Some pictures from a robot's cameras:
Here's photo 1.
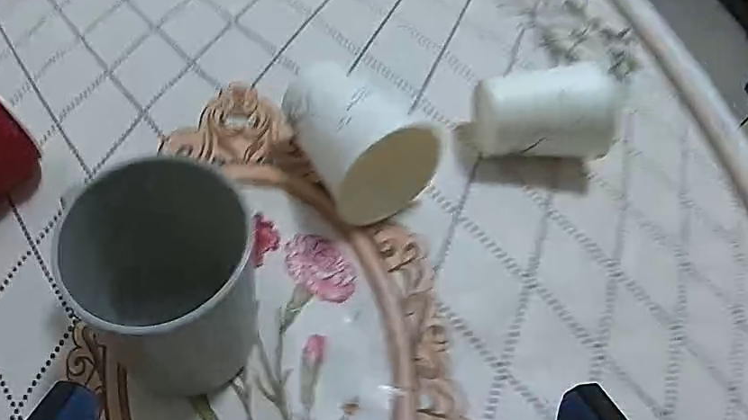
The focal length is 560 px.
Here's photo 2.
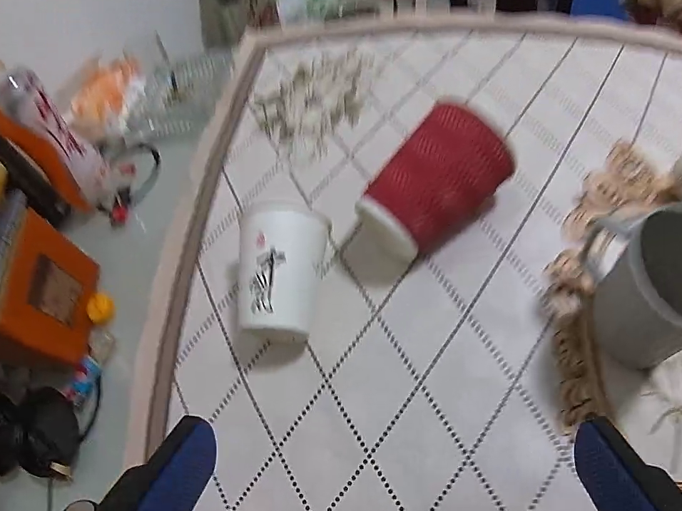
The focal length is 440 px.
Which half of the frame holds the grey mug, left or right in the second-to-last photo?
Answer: left
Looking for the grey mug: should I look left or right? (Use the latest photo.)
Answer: right
